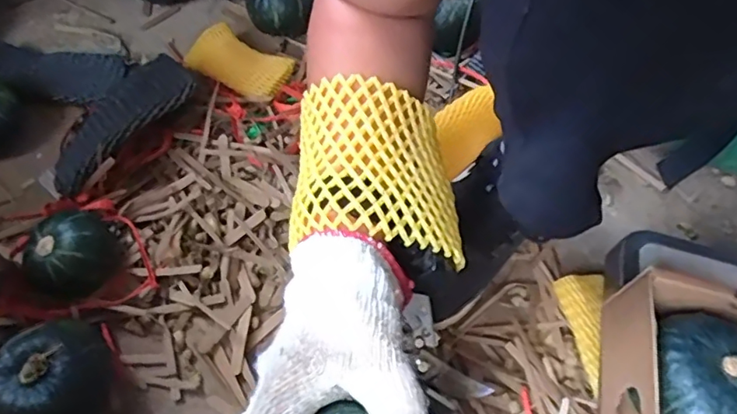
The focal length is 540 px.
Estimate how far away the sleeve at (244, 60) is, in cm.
62.0
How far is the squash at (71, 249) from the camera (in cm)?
46.0
